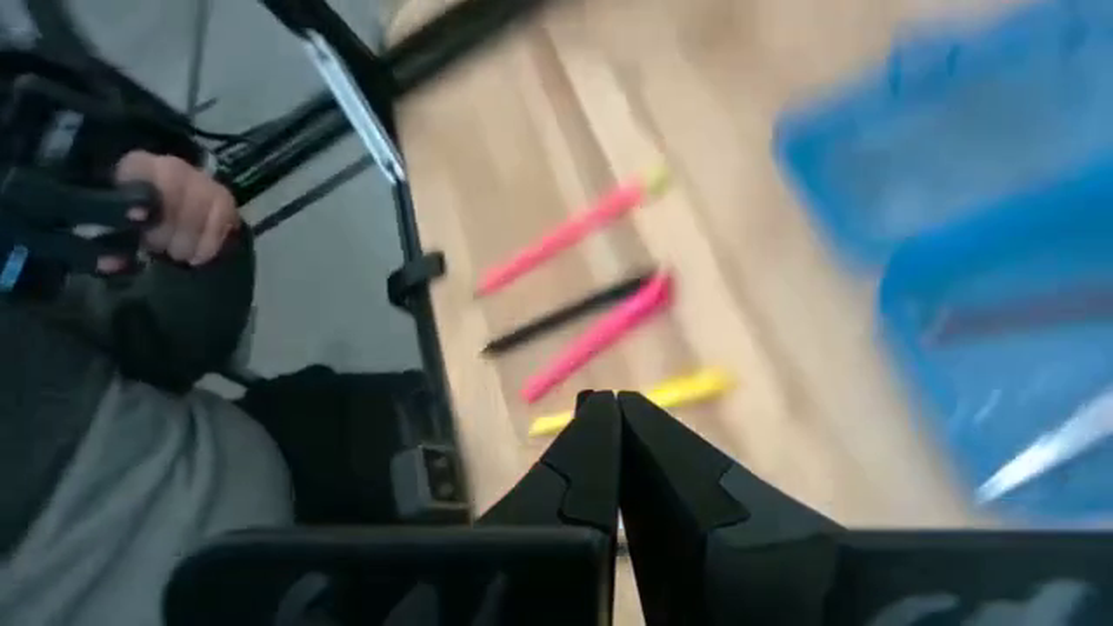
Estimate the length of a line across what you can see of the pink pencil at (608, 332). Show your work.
Physical span ≈ 13.0 cm
Endpoints: (526, 399), (672, 281)
Span in pixels = √((672 − 526)² + (399 − 281)²) = 188 px
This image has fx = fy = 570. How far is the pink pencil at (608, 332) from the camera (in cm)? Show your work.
Depth = focal length × physical span / span in pixels = 570 × 13.0 / 188 = 39.4 cm
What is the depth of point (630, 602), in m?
0.324
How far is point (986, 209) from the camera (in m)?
0.302
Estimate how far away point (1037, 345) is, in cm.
28.7
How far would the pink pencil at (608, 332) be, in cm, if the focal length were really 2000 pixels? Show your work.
Depth = focal length × physical span / span in pixels = 2000 × 13.0 / 188 = 138.3 cm
